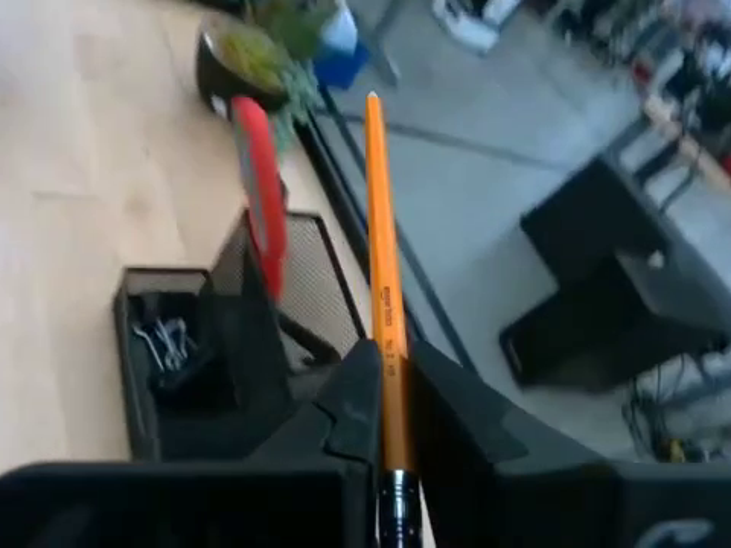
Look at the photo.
By how much does the camera's distance to the point at (165, 443) exceed its distance to the point at (421, 395)?
around 177 mm
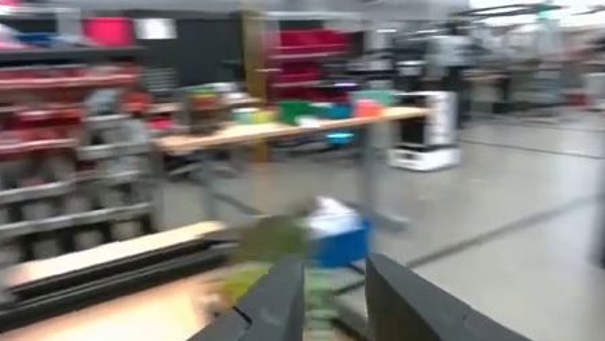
By how much does the camera's distance to the point at (565, 44) exceed its distance to the point at (326, 173)?
around 651 mm
